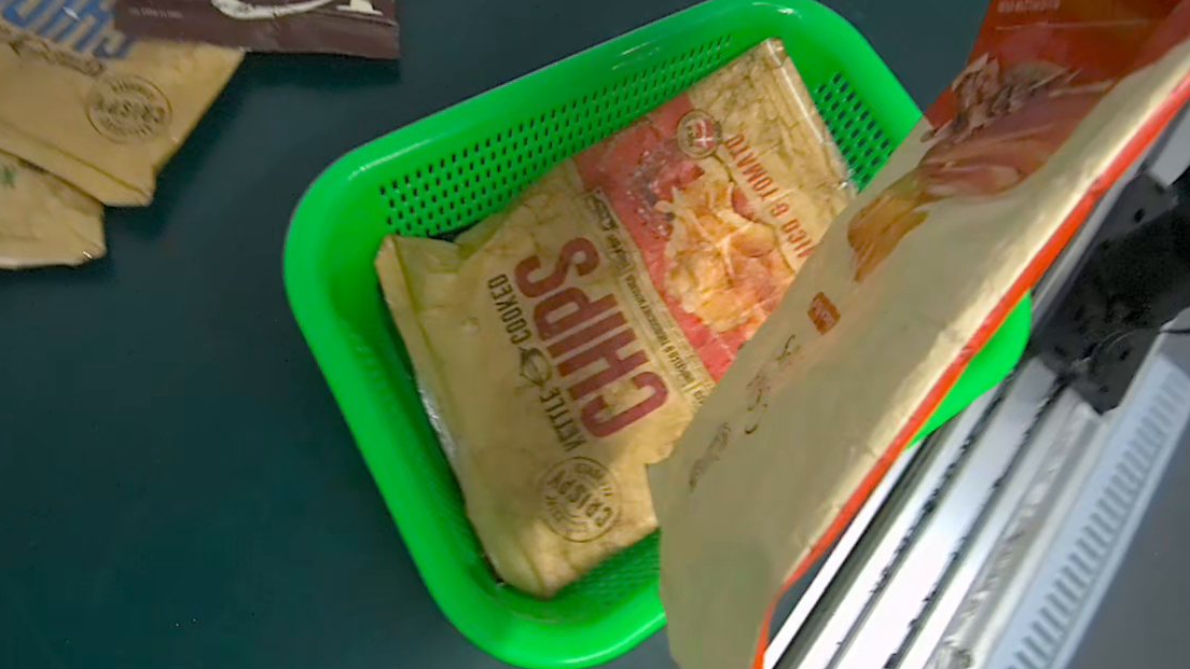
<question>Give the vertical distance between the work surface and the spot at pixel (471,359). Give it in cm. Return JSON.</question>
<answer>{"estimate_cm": 4.8}</answer>
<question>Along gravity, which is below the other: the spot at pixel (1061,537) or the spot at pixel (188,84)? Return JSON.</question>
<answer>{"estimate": "spot at pixel (1061,537)"}</answer>
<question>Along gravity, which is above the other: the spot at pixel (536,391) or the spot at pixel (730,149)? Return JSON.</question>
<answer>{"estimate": "spot at pixel (730,149)"}</answer>
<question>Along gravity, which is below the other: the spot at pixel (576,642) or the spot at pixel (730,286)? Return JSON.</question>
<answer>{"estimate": "spot at pixel (730,286)"}</answer>
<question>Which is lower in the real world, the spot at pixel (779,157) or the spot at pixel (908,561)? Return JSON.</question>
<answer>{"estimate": "spot at pixel (908,561)"}</answer>
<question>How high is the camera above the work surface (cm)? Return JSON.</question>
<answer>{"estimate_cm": 42.6}</answer>
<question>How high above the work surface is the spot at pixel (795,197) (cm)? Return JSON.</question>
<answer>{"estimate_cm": 6.8}</answer>
